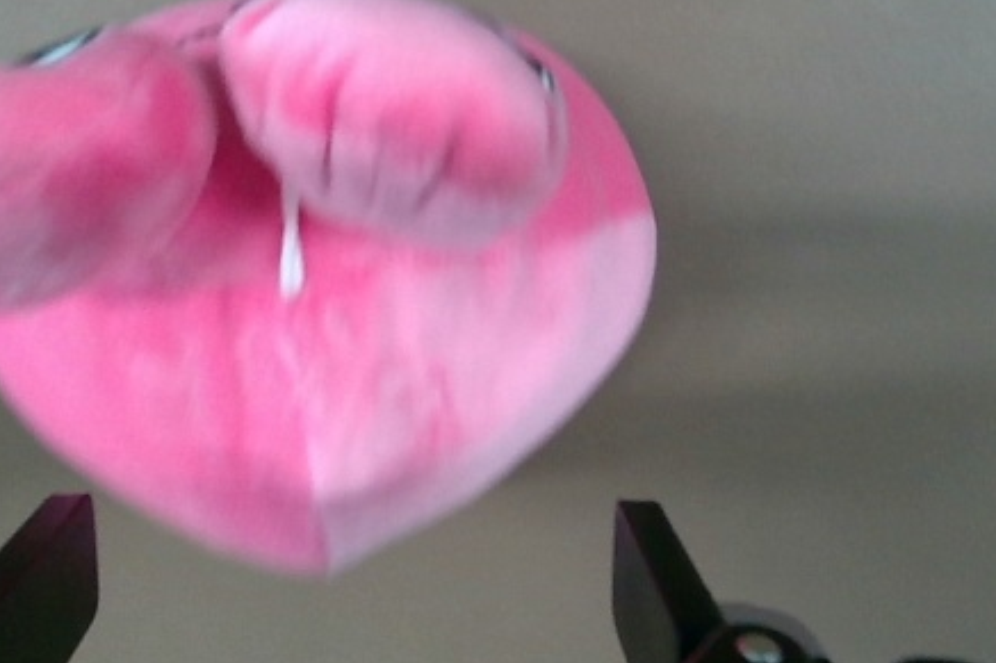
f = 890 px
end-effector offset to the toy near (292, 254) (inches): 0.6 to the left, 1.9 up, 0.7 forward
